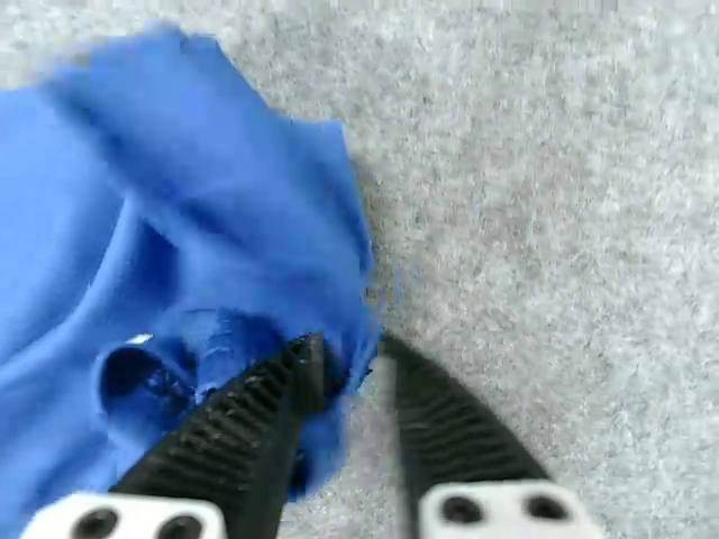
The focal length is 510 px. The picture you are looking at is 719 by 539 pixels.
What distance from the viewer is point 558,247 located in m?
0.189

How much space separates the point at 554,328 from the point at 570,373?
0.74 inches

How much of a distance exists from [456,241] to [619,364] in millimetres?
80

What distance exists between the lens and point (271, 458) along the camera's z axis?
0.093 metres

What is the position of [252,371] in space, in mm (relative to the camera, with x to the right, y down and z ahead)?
(-21, 24, 113)

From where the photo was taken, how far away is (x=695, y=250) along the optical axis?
195 millimetres

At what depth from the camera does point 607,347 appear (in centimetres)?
19.5

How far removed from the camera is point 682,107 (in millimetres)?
190

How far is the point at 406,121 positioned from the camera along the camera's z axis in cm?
18.1

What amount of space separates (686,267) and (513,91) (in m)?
0.095

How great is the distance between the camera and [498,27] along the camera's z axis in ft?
0.598

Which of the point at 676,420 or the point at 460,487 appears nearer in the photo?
the point at 460,487

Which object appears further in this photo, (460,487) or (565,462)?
(565,462)

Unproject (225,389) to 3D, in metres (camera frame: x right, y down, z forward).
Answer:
(-0.025, 0.026, 0.106)

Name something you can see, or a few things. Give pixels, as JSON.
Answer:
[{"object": "blue shirt", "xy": [170, 224]}]

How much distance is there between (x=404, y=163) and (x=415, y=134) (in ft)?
0.036

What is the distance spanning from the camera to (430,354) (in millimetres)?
188
